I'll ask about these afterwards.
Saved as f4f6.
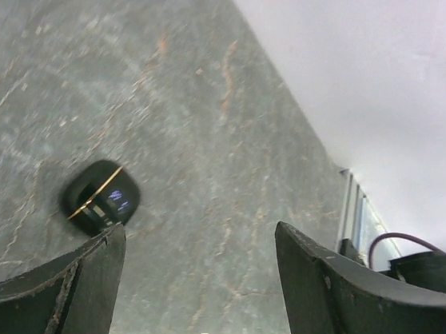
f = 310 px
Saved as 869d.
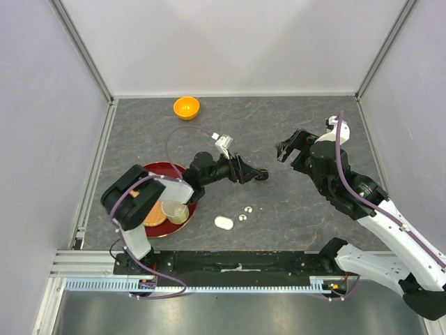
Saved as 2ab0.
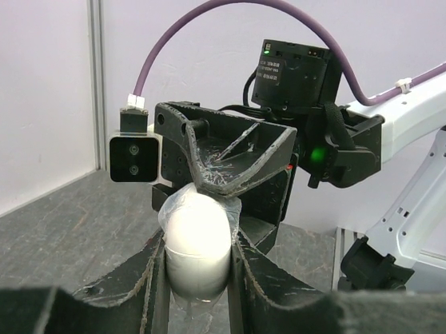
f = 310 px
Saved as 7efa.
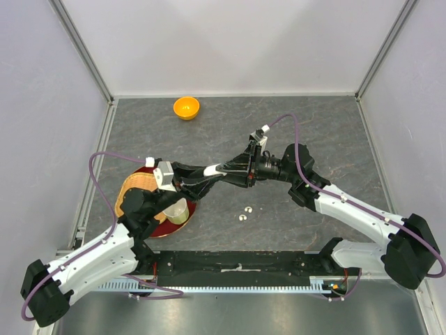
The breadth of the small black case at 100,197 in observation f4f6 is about 2.0 inches.
